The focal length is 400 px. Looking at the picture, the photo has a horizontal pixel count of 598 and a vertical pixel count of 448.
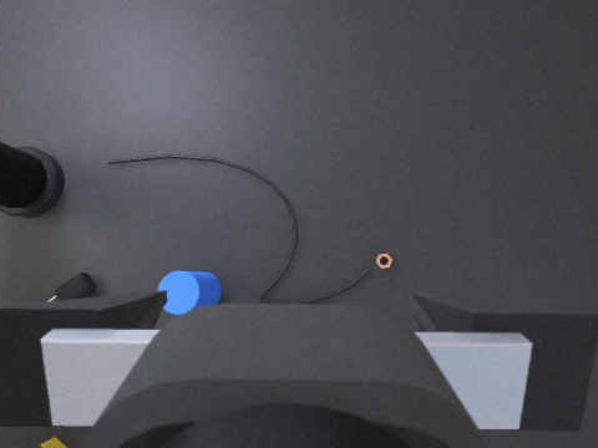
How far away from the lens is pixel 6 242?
0.496 meters

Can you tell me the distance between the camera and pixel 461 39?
1.636 ft

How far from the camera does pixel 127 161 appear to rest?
498 mm

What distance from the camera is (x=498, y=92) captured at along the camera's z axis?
0.486 m

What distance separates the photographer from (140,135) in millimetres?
506

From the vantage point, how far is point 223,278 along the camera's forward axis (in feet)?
1.556

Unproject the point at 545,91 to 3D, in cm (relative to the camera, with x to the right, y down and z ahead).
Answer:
(29.5, -15.9, 48.3)

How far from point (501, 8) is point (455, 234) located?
0.293m

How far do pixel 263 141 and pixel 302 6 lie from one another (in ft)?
0.617

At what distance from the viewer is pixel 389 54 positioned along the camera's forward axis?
0.502m

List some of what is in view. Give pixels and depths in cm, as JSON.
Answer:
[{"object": "nut", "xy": [386, 256], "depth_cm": 45.8}, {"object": "cylinder", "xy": [189, 290], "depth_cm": 38.7}, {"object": "plug", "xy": [76, 288], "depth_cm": 45.9}]

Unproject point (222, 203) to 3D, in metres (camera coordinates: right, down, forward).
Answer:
(-0.095, -0.025, 0.487)

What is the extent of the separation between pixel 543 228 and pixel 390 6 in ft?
1.086

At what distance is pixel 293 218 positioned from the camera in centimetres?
47.5

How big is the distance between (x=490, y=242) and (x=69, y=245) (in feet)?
1.674
